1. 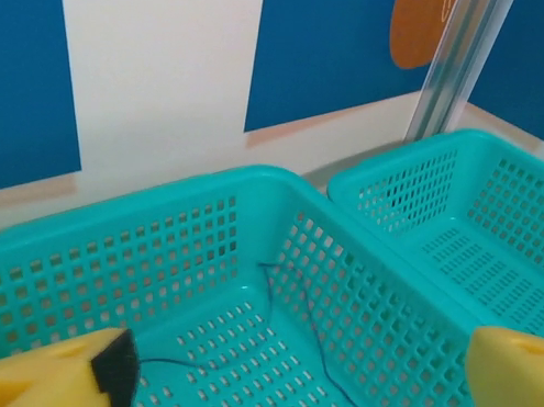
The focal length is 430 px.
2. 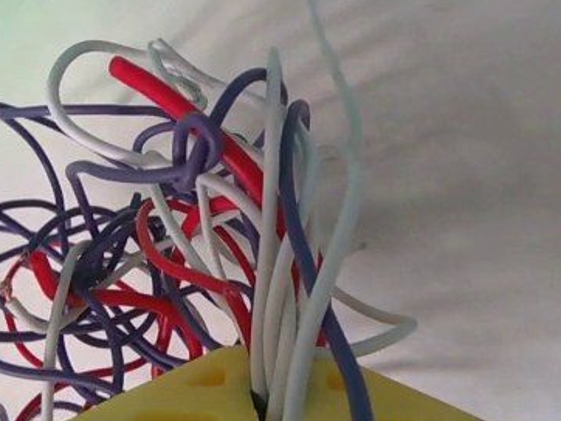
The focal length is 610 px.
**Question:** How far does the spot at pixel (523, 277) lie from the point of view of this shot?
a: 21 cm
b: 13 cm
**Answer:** b

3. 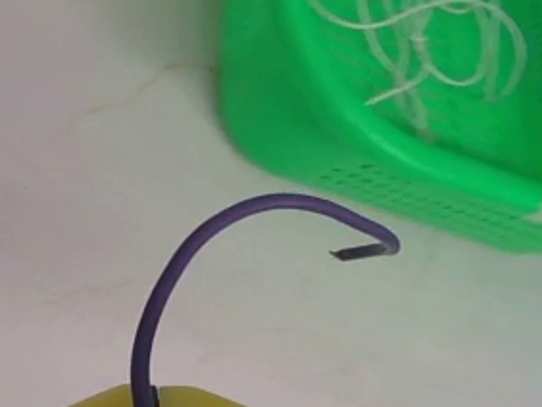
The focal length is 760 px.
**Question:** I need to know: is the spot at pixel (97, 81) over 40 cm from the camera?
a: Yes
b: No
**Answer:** b

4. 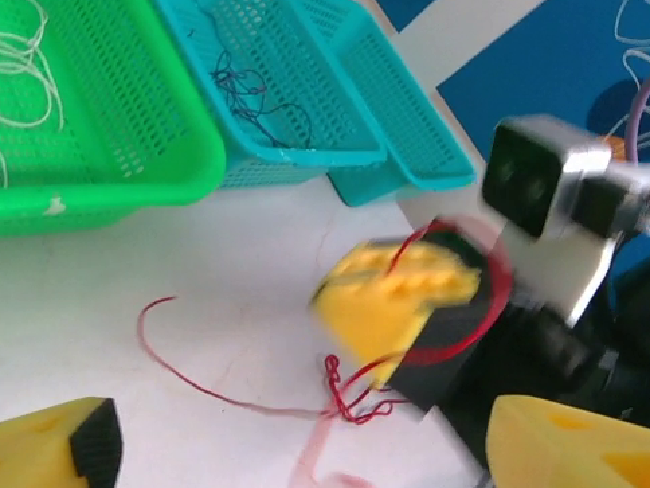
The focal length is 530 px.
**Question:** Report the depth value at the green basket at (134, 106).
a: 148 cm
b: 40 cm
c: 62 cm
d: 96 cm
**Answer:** b

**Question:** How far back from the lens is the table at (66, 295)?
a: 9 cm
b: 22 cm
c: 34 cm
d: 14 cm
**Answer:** c

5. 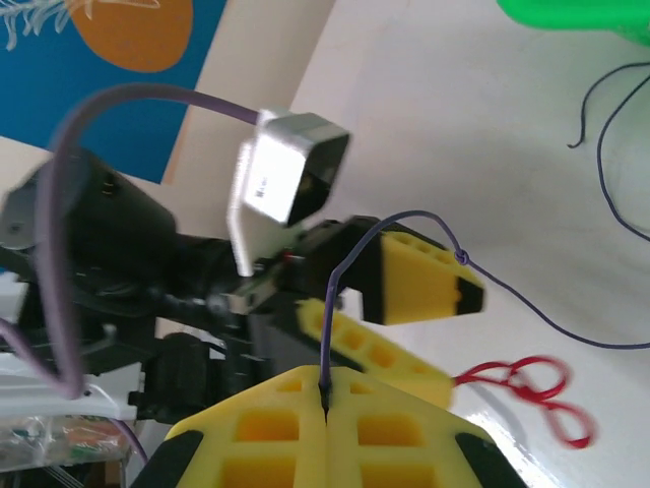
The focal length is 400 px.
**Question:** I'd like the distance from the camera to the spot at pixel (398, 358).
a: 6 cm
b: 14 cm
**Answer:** b

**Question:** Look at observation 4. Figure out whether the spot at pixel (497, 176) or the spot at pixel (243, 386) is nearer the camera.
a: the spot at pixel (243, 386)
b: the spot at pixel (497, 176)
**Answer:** b

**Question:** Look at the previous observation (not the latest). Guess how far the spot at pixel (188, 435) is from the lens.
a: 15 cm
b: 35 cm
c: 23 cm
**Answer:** b

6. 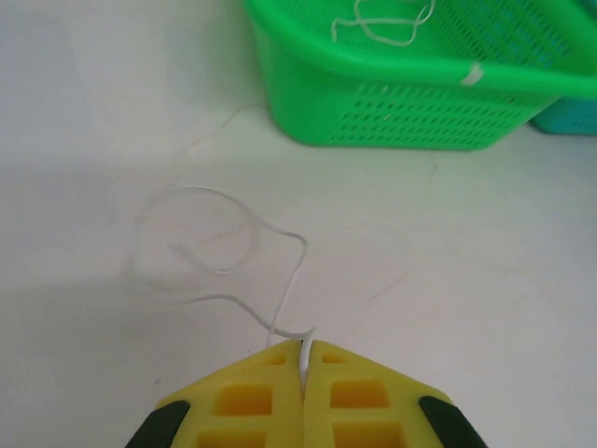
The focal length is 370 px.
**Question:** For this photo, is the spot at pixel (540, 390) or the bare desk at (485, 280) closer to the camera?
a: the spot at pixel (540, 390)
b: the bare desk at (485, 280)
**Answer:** a

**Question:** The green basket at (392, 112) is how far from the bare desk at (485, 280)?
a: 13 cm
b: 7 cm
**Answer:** a

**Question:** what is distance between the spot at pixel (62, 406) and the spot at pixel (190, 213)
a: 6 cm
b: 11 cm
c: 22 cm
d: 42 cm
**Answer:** b

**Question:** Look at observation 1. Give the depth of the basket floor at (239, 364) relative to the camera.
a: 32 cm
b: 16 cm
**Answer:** a

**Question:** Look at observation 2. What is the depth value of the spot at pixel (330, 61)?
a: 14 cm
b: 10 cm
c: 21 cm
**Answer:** a

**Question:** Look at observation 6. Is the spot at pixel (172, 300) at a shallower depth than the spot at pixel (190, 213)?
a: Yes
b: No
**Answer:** a

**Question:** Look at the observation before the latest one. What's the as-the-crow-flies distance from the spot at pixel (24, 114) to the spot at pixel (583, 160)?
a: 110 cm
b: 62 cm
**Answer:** b

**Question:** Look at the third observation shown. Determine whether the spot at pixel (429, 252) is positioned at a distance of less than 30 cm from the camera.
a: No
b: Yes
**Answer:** a

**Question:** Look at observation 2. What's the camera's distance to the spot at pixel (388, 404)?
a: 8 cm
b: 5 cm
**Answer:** a

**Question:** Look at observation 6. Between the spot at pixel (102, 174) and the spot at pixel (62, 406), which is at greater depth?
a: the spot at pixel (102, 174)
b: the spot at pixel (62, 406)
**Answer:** a

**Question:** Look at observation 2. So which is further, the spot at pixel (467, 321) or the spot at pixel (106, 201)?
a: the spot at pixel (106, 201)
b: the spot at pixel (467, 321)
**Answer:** a

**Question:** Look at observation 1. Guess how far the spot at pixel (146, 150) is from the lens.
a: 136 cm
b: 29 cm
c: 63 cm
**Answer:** b

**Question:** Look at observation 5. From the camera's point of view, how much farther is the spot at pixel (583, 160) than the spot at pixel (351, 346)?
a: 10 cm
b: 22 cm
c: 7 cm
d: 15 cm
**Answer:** a

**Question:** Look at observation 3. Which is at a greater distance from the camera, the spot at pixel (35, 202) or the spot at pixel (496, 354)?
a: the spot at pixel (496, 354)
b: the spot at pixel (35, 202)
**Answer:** a

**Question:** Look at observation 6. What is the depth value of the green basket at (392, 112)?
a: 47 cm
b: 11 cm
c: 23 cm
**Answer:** c

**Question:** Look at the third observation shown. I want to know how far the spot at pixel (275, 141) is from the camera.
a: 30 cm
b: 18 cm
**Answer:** a

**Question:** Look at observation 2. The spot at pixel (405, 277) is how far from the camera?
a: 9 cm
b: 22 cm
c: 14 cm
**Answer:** c

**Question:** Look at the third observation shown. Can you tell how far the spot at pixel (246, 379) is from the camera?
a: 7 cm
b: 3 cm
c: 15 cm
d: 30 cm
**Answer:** d

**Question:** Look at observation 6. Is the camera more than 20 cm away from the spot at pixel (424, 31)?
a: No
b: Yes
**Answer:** b

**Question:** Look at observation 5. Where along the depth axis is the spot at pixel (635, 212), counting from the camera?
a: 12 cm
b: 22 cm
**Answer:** b

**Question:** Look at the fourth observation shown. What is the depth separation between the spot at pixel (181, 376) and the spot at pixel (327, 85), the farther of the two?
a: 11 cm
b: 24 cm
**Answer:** b

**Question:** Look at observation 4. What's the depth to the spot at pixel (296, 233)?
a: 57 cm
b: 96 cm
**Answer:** a

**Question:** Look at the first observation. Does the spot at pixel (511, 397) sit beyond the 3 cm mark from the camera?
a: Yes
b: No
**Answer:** a

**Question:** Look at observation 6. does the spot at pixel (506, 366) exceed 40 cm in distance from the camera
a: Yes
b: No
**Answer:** b

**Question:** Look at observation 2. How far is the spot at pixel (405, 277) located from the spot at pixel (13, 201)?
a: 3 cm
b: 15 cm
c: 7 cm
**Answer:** b

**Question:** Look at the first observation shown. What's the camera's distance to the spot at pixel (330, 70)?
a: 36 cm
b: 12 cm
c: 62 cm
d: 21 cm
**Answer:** a

